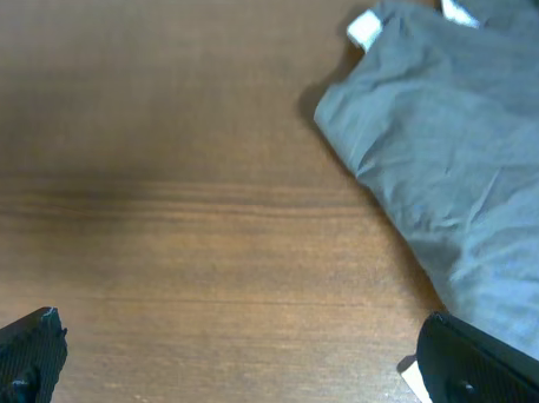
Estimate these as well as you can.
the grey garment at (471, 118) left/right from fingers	18 cm right
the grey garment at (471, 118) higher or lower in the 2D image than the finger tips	higher
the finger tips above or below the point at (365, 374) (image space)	above
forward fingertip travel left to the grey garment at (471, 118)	23 cm
